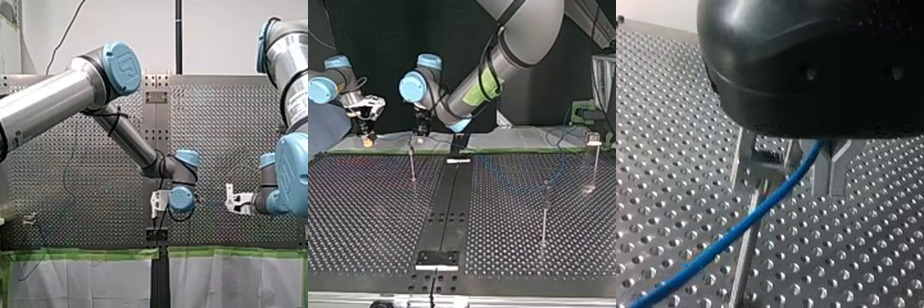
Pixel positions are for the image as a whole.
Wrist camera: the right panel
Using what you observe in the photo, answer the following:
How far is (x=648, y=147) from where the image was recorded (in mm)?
393

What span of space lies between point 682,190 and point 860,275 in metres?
0.167

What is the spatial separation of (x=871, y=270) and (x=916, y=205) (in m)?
0.117

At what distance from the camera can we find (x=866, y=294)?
0.927ft

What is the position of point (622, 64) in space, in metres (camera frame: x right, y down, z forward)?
(-0.197, -0.119, 0.544)

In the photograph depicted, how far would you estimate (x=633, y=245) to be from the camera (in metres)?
0.287

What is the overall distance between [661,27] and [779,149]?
402 millimetres

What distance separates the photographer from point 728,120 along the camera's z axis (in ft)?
1.536

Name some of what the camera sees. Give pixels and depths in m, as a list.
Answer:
- post (744, 250): 0.224 m

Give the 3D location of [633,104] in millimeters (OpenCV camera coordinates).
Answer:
(-154, -56, 459)

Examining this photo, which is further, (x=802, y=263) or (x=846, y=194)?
(x=846, y=194)

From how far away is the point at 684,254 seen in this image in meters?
0.289

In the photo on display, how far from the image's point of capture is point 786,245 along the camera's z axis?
1.021ft

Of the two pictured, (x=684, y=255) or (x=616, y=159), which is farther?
(x=616, y=159)

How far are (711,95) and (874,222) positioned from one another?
0.900 feet

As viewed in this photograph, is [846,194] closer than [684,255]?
No

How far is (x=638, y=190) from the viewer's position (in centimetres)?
33.7

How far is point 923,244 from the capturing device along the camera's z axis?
341mm
